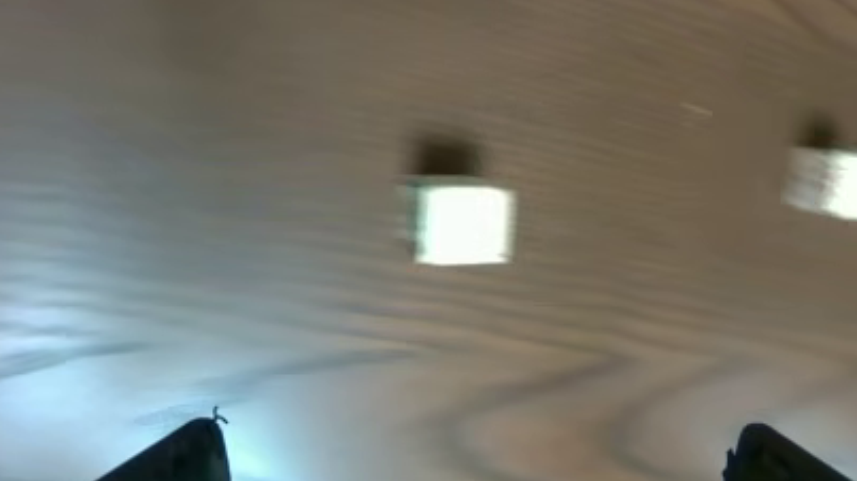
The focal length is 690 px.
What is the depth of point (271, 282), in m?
0.265
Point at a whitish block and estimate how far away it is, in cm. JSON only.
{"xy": [462, 211], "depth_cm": 25.8}
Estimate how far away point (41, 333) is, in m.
0.235
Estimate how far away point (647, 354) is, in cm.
35.3
